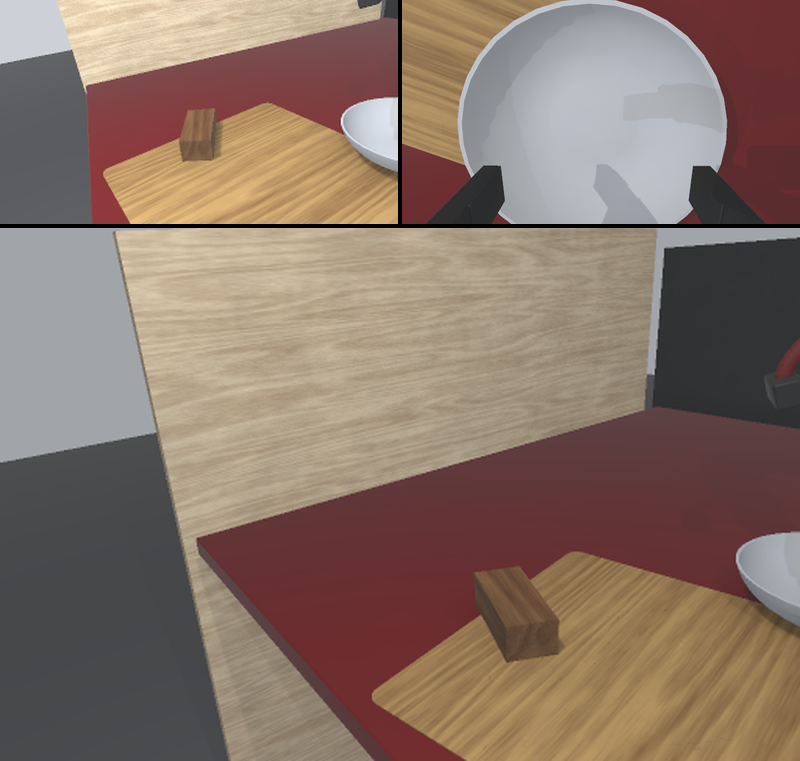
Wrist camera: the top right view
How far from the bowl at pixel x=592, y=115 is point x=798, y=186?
208 mm
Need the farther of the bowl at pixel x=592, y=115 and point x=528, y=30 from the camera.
the bowl at pixel x=592, y=115
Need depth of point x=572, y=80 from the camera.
203 mm
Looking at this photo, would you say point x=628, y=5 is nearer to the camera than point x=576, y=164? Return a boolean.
true
